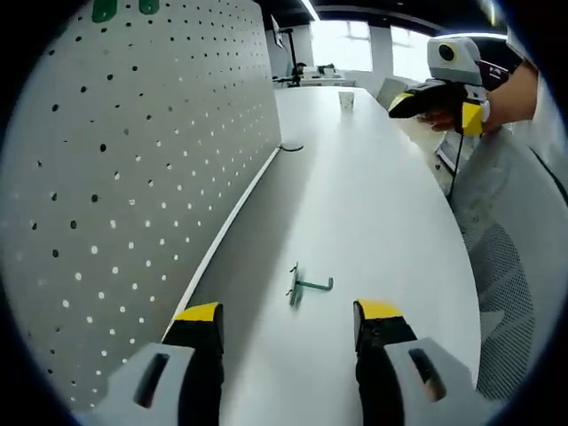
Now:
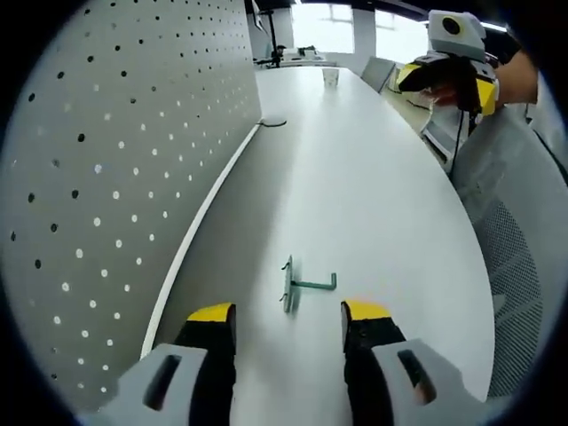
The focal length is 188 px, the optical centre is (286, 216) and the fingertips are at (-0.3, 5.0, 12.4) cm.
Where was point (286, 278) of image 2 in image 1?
[293, 279]
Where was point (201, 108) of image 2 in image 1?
[216, 127]
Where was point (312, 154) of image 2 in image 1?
[325, 178]
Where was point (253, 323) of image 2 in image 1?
[264, 319]
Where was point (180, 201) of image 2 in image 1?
[192, 212]
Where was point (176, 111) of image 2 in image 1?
[190, 129]
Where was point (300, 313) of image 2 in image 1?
[302, 310]
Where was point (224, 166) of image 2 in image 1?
[246, 188]
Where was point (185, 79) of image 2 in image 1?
[200, 99]
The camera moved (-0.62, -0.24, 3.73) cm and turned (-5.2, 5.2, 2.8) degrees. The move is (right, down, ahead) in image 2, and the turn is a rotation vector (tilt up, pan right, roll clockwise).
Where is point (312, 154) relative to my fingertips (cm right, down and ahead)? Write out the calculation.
Same point in image 1: (325, 178)
Lens distortion: small
Without the rotation = (325, 178) rotated by (5.2, -5.2, -2.8) degrees = (306, 159)
Disparity in x = 306 - 312 = -6 px, too small to triangulate
Depth ~ 26.9 cm
Right of the camera ~ 3.9 cm
Down from the camera ~ -9.3 cm
From the fingertips = (right, down, depth) - fingertips = (3.9, -9.3, 26.9) - (-0.3, 5.0, 12.4) = (4.2, -14.3, 14.5) cm
Would the fingertips close on that exact spot? no
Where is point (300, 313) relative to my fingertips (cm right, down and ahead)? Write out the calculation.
Same point in image 1: (302, 310)
Lens distortion: small
Without the rotation = (302, 310) rotated by (5.2, -5.2, -2.8) degrees = (289, 289)
Disparity in y = 289 - 313 = -24 px
Pixels from centre = 289 - 216 = 73 px
Depth = (focal length * move down - pixels from centre * move ahead) / disparity = (188 * (-0.24) - 73 * 3.73) / (-24) = (-45.12 - 272.29) / (-24) = -317.41 / (-24) = 13.2 cm
Right of the camera ~ 1.1 cm
Down from the camera ~ 7.5 cm
From the fingertips = (right, down, depth) - fingertips = (1.1, 7.5, 13.2) - (-0.3, 5.0, 12.4) = (1.4, 2.5, 0.8) cm
Would the fingertips close on that exact spot? no
